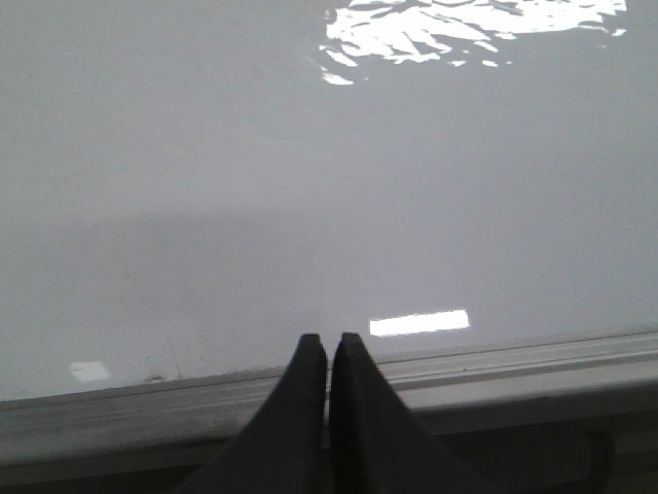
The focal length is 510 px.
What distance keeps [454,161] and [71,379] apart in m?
0.153

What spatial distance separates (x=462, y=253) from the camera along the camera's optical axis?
0.176 m

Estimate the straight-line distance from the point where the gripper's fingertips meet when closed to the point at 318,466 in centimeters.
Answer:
4.9

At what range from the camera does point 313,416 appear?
7.9 centimetres

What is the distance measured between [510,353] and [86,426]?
14.2 centimetres

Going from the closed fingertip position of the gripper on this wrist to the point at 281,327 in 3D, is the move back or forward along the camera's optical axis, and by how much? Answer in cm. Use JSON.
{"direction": "forward", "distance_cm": 6.2}

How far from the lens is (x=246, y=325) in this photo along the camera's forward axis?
0.179 metres

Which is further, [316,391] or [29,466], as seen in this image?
[29,466]

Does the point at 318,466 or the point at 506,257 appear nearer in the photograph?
the point at 318,466

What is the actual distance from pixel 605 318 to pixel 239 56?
0.512ft

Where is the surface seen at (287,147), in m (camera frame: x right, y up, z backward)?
(-0.015, 0.028, -0.181)

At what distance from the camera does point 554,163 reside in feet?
0.577

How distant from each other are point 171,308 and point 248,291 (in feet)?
0.092

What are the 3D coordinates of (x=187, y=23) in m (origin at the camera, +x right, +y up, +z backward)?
(-0.051, 0.073, -0.184)

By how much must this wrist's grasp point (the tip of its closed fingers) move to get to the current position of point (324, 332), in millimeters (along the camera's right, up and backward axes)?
(-1, -4, -61)

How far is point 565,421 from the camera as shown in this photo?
0.545 feet

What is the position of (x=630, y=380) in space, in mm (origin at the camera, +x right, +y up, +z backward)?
(98, -50, -167)

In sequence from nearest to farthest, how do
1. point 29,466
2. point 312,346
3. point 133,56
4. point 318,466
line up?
point 318,466 → point 312,346 → point 29,466 → point 133,56

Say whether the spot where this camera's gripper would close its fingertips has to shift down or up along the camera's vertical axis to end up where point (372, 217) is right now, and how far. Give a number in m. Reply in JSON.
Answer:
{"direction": "up", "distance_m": 0.036}

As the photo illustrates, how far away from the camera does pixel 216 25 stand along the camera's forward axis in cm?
18.4

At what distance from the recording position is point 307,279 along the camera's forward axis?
17.8 centimetres

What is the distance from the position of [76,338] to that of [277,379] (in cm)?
7.2

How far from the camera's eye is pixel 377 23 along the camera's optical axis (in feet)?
0.601

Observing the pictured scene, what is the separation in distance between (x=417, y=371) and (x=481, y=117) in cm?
9.1

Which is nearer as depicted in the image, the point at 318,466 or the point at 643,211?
the point at 318,466

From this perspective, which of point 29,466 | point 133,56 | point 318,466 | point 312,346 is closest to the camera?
point 318,466

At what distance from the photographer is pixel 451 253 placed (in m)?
0.177
